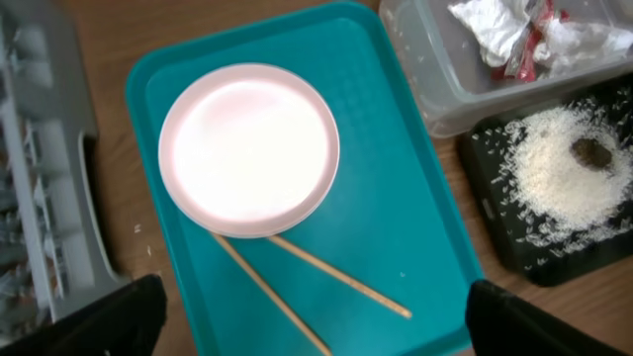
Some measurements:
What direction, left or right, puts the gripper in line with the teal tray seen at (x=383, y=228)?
Right.
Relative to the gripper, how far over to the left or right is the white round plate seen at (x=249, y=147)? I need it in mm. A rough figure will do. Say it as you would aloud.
Left seventy-four millimetres.
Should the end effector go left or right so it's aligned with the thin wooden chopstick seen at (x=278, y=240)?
Left.
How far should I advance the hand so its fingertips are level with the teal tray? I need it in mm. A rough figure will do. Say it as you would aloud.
Two hundred twenty-seven millimetres.
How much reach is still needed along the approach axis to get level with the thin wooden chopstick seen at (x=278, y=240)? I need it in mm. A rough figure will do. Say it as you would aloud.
Two hundred nine millimetres.
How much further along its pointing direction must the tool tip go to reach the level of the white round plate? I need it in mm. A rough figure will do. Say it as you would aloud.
Two hundred fifty-nine millimetres.
